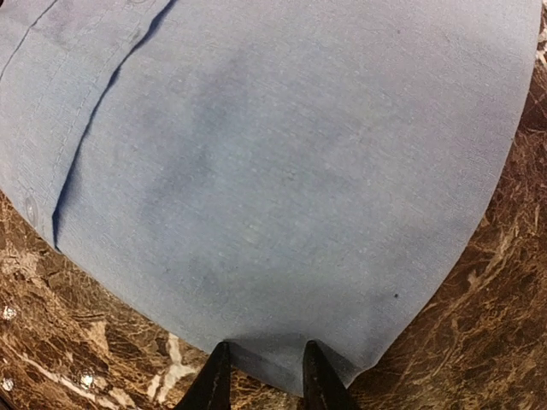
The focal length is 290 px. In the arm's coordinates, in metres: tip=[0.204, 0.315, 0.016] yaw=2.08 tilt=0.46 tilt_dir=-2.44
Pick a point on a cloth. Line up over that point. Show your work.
Cloth: pixel (270, 172)
Going straight down, the gripper lands at: (267, 350)
Error right in the image ≈ 0.001 m
Error up in the image ≈ 0.064 m
Image right, in the arm's axes = (cos(yaw), sin(yaw)) = (cos(2.08), sin(2.08)) = (-0.487, 0.873)
Image up, in the arm's axes = (-sin(yaw), cos(yaw)) = (-0.873, -0.487)
Move = error right × image right + error up × image up = 0.001 × (-0.487, 0.873) + 0.064 × (-0.873, -0.487) = (-0.056, -0.030) m
New position = tip + move = (0.204, 0.315) + (-0.056, -0.030) = (0.148, 0.285) m
Distance to move = √((-0.056)² + (-0.030)²) = 0.064 m
Lined up already (within 0.02 m)? 0.064 ≥ 0.02, so no
